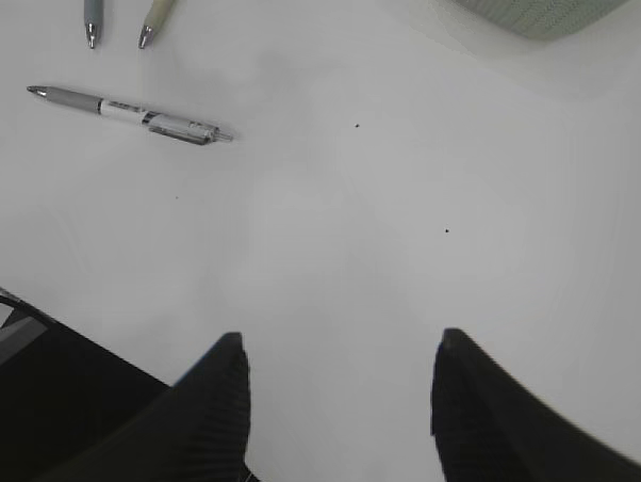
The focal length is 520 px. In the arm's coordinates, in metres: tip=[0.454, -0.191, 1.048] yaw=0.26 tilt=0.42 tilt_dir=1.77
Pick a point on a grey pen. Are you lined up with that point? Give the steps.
Grey pen: at (195, 132)
Where the gripper would land: (321, 269)
Offset right in the picture ≈ -0.091 m
Offset up in the picture ≈ 0.101 m
Picture right, in the arm's axes = (cos(yaw), sin(yaw)) = (cos(0.26), sin(0.26)) = (0.966, 0.257)
Picture up, in the arm's axes = (-sin(yaw), cos(yaw)) = (-0.257, 0.966)
Move = offset right × picture right + offset up × picture up = -0.091 × (0.966, 0.257) + 0.101 × (-0.257, 0.966) = (-0.114, 0.074) m
Goal = tip + move = (0.454, -0.191) + (-0.114, 0.074) = (0.340, -0.117) m
Distance to move = √((-0.114)² + 0.074²) = 0.136 m
Lined up (within 0.02 m)? 0.136 ≥ 0.02, so no
